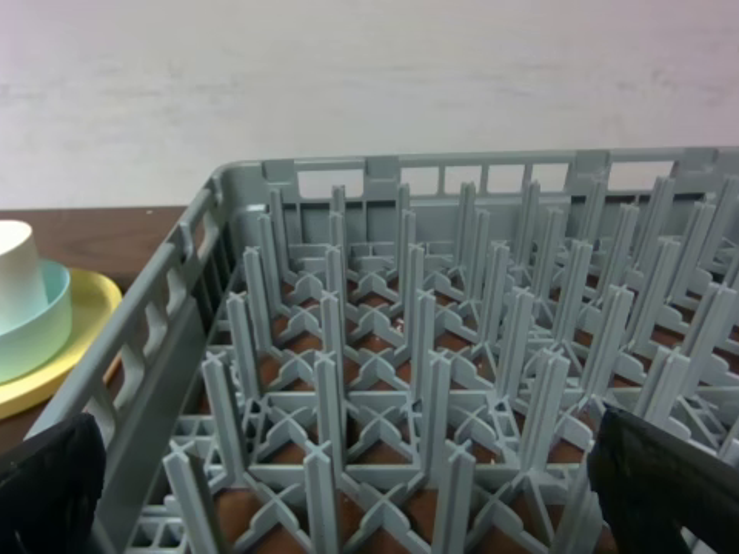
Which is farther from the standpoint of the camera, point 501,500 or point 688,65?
point 688,65

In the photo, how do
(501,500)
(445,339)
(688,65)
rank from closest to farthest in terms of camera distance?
(501,500)
(445,339)
(688,65)

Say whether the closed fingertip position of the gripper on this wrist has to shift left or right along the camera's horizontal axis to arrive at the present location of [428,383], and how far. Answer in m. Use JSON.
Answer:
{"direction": "right", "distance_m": 0.035}

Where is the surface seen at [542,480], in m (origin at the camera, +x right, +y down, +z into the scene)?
(0.089, 0.105, 0.263)

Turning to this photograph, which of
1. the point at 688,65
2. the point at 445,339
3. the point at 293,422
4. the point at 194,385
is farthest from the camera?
the point at 688,65

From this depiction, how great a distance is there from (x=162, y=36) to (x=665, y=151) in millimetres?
519

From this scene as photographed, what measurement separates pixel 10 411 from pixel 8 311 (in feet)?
0.238

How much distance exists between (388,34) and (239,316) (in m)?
0.371

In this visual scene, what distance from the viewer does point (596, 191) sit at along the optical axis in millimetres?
455

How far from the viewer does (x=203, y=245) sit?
382mm

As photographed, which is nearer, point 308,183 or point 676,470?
point 676,470

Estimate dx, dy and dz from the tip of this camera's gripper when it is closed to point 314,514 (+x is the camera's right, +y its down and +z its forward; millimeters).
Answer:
(-18, 69, 120)

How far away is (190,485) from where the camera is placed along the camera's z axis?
192 mm

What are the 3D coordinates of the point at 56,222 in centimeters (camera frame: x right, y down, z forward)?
(-38.3, -6.7, 58.4)

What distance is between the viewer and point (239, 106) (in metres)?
0.561

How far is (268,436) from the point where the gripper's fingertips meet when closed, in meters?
0.206

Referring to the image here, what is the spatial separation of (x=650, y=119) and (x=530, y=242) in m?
0.258

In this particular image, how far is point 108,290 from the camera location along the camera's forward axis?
16.49 inches

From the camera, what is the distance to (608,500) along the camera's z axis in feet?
0.304

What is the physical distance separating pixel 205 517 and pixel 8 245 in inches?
10.97

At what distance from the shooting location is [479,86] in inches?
21.63

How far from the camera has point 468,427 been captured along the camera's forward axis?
0.954 ft

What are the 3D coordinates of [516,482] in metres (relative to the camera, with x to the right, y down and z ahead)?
(0.075, 0.106, 0.261)

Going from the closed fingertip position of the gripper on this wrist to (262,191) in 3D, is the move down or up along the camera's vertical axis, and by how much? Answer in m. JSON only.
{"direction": "up", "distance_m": 0.114}

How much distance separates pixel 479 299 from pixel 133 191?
0.460 meters

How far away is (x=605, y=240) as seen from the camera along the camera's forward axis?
468mm
